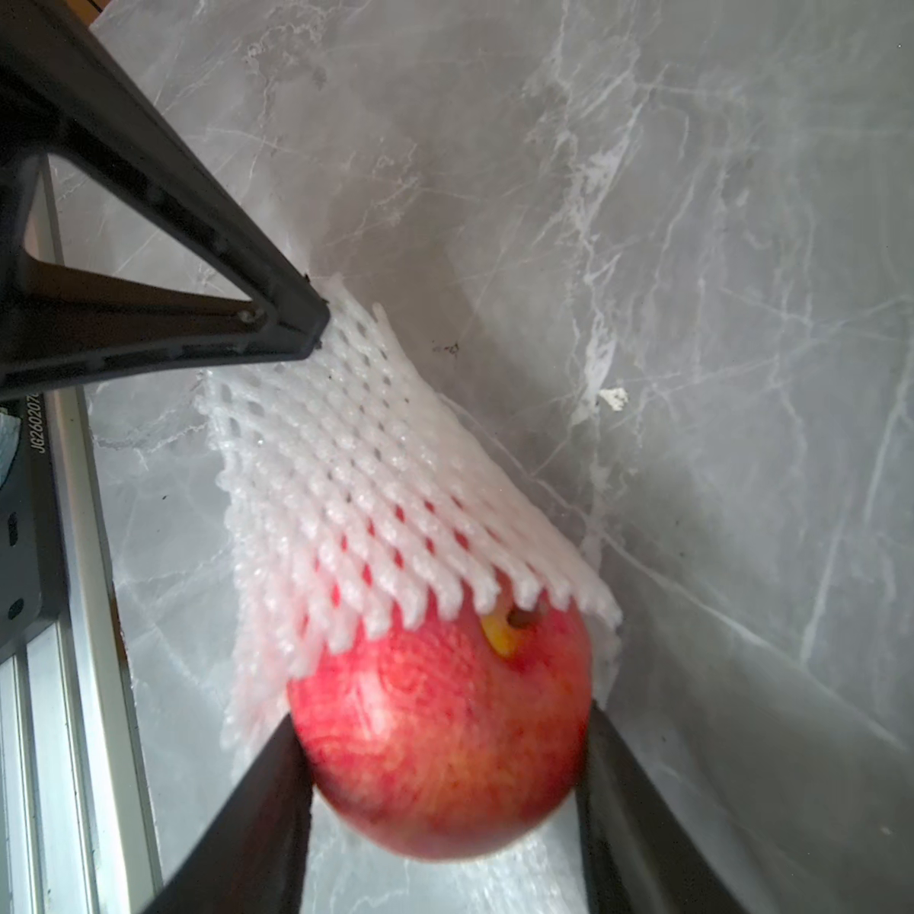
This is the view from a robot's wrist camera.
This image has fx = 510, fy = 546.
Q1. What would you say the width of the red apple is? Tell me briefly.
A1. Looks like 1.9 in.

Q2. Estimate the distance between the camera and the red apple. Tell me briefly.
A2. It's 3.1 in away.

